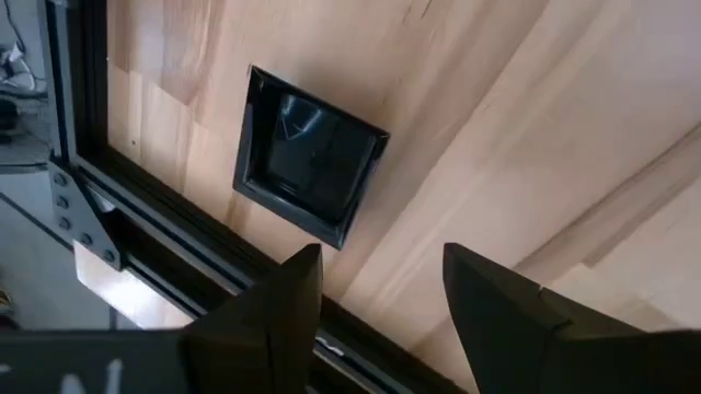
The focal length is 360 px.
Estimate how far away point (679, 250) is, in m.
0.121
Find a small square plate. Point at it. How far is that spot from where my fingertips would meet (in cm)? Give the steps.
Where the fingertips would meet: at (386, 262), depth ≈ 11.0 cm
Small square plate: at (310, 148), depth ≈ 15.4 cm
Forward = object depth - fingertip depth = 15.4 - 11.0 = 4.4 cm
Right of the fingertips ≈ -2.9 cm
Down from the fingertips ≈ -4.2 cm
Distance = √(forward² + right² + down²) = √(4.4² + (-2.9)² + (-4.2)²) = 6.7 cm
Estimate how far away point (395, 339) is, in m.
0.197
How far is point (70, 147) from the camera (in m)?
0.211
